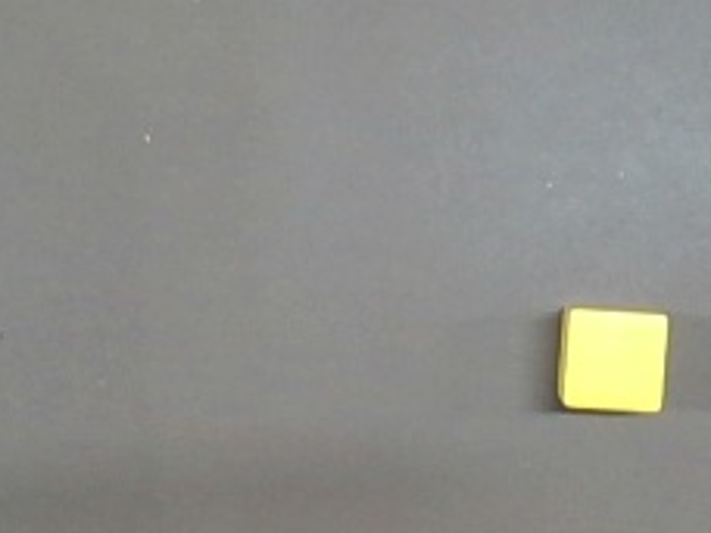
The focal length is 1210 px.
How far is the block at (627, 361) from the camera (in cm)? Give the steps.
Actual size ≈ 5.4 cm
Edges: (559, 361), (665, 361)
Size in the image = 665 - 559 = 106 px
Distance = focal length · actual size / size in the image = 1210 · 5.4 / 106 = 61.6 cm
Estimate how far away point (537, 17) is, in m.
0.635
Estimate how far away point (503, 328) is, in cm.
65.8
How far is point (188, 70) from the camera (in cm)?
64.0
